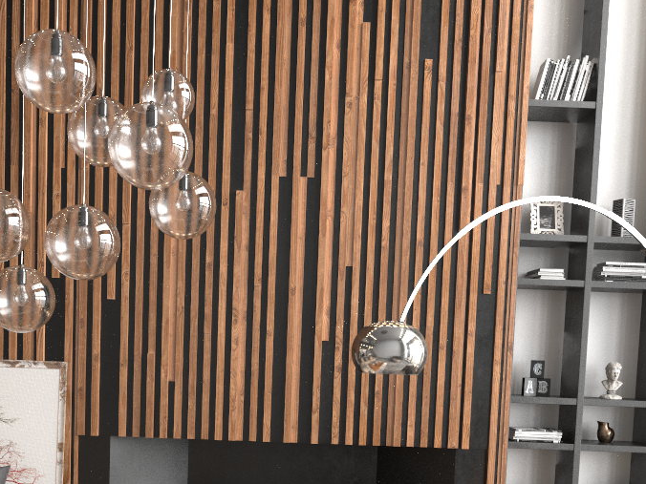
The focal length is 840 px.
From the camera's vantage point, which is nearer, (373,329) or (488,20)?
(373,329)

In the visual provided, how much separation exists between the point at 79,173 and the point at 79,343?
102 cm

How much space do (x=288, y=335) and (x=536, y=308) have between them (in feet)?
5.75

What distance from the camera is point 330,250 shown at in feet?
17.0

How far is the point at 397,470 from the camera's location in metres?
5.36

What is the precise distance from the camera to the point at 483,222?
17.2 ft

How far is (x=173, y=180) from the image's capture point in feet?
7.94

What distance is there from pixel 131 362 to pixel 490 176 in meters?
2.45

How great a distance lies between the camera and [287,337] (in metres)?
5.11

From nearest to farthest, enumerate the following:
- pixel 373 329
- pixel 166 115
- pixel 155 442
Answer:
pixel 166 115, pixel 373 329, pixel 155 442

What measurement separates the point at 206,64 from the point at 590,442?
3.39 metres

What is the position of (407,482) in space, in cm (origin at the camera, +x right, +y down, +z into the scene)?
(56, 155, 529)

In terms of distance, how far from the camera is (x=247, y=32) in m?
5.32

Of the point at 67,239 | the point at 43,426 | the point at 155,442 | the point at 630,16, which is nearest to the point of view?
the point at 67,239

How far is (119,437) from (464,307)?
2.28 metres

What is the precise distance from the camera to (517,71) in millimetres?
5370

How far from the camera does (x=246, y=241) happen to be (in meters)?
5.16

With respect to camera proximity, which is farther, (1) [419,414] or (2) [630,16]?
(2) [630,16]

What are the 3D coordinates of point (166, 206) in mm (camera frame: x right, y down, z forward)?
(-540, -119, 2955)

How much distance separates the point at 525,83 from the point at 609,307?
5.19ft

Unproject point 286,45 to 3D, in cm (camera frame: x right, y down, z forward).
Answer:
(-22, -114, 532)

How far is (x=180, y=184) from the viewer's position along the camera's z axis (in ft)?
9.74

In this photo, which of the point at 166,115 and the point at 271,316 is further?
the point at 271,316
